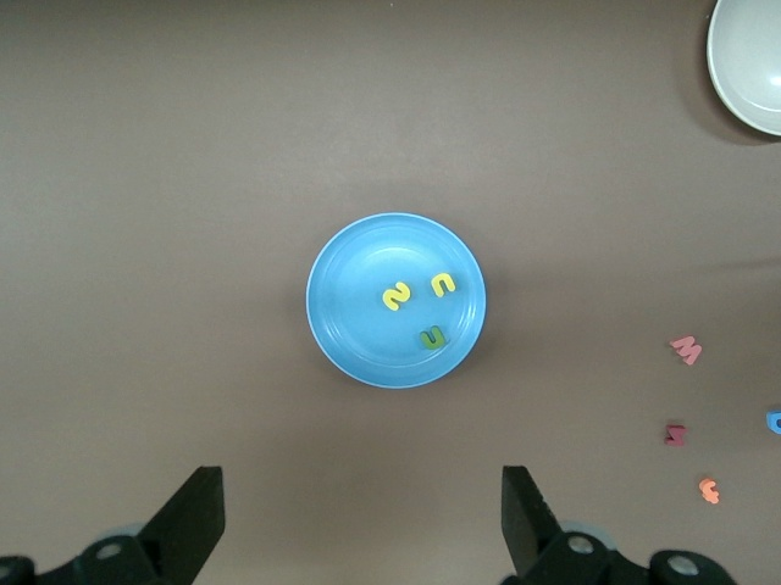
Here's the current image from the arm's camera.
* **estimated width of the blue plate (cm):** 19.8
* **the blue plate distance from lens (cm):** 54.3
